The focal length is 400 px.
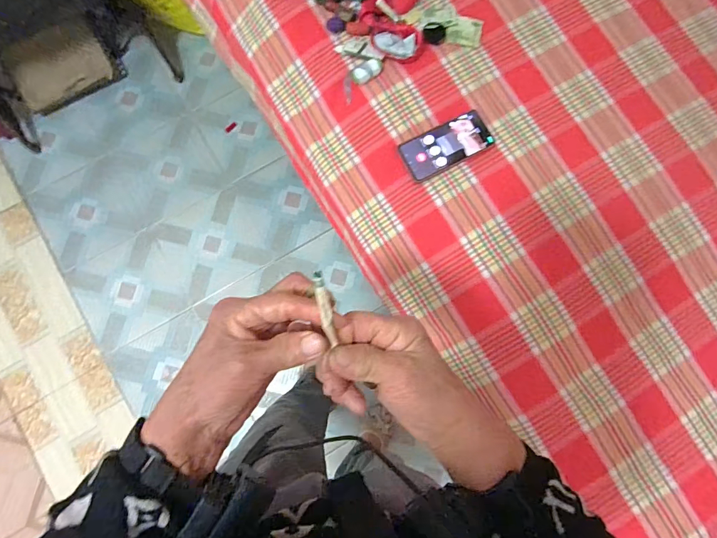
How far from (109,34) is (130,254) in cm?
75.5

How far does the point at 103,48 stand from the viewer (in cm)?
137.9

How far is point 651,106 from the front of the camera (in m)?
0.741

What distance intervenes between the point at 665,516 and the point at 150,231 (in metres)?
1.483

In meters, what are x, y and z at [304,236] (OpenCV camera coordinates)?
(-0.179, -0.108, 1.334)

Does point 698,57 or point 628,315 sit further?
point 698,57

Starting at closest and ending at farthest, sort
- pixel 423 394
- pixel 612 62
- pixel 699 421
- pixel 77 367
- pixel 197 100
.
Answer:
pixel 423 394 < pixel 699 421 < pixel 612 62 < pixel 77 367 < pixel 197 100

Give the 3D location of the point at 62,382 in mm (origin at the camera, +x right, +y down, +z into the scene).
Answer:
(-931, 356, 1256)

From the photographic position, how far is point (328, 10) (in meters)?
0.738

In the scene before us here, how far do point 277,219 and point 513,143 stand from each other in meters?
0.838

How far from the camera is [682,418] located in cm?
68.0

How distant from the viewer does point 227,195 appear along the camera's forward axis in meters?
1.370

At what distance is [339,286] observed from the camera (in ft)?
4.394

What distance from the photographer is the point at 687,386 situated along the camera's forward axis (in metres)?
0.688

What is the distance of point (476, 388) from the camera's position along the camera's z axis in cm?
67.2

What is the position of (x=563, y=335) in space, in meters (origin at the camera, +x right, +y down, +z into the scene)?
(0.338, 0.109, 0.660)

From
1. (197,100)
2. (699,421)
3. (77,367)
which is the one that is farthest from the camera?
(197,100)

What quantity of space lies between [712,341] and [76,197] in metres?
1.756

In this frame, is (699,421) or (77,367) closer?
(699,421)

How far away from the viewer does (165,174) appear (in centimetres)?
139.1

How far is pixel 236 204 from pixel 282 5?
72.6cm

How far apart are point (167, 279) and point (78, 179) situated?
476 millimetres

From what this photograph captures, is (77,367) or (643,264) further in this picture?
(77,367)
